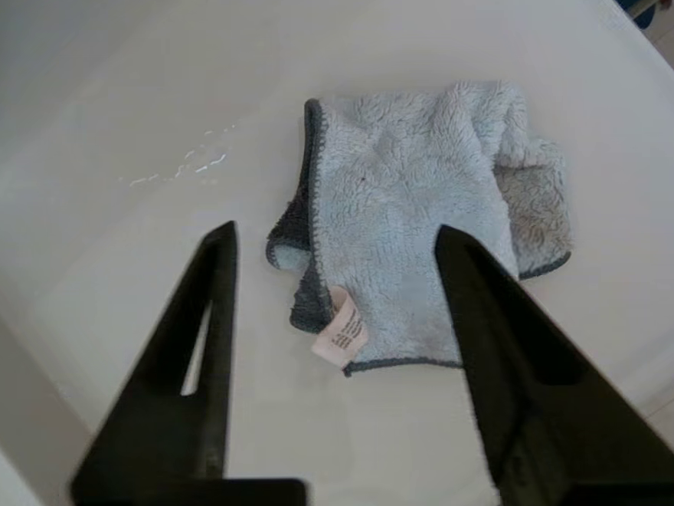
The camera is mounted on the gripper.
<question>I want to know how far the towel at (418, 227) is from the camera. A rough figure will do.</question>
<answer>About 9 inches from the camera.</answer>
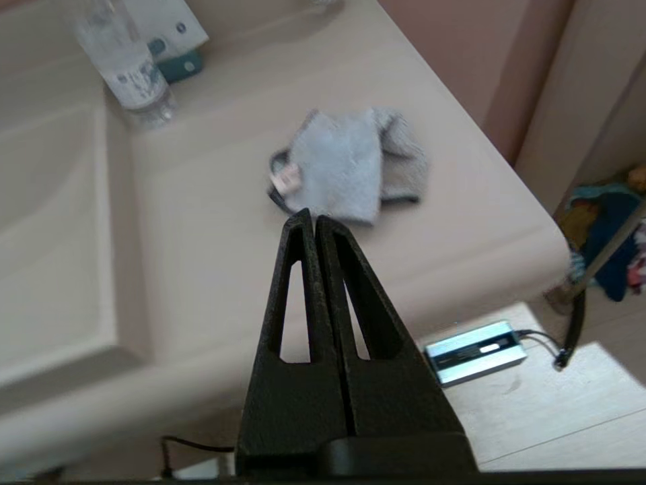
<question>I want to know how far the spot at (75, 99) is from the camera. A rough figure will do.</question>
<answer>About 20 inches from the camera.</answer>
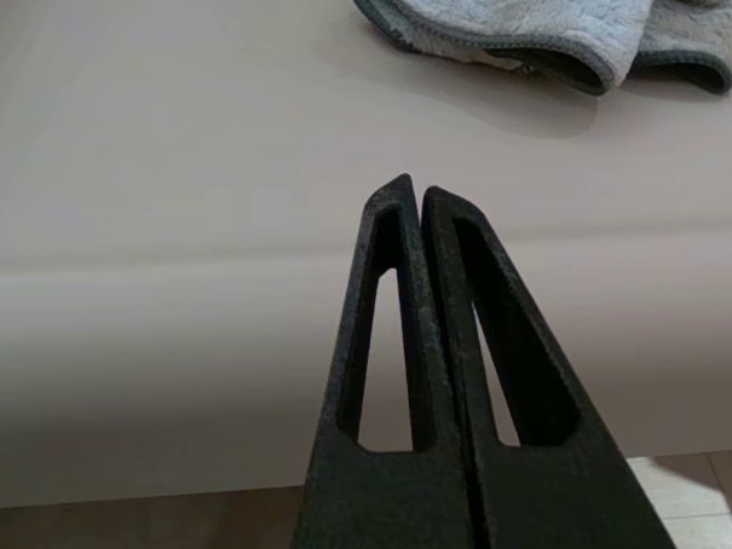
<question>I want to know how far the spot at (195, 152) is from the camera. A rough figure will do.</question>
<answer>About 10 inches from the camera.</answer>
